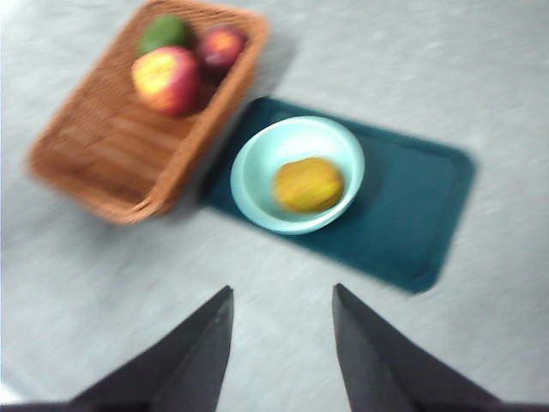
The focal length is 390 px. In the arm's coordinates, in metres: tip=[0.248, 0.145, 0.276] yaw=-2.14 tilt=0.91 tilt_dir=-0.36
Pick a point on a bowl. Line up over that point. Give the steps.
Bowl: at (292, 141)
Where the gripper would land: (356, 378)
Error right in the image ≈ -0.042 m
Error up in the image ≈ 0.226 m
Image right, in the arm's axes = (cos(yaw), sin(yaw)) = (cos(-2.14), sin(-2.14)) = (-0.539, -0.842)
Image up, in the arm's axes = (-sin(yaw), cos(yaw)) = (0.842, -0.539)
Move = error right × image right + error up × image up = -0.042 × (-0.539, -0.842) + 0.226 × (0.842, -0.539) = (0.213, -0.086) m
Target = tip + move = (0.248, 0.145) + (0.213, -0.086) = (0.461, 0.059) m
Length of the move = √(0.213² + (-0.086)²) = 0.230 m
Lined up before moving (within 0.02 m)? 0.230 ≥ 0.02, so no
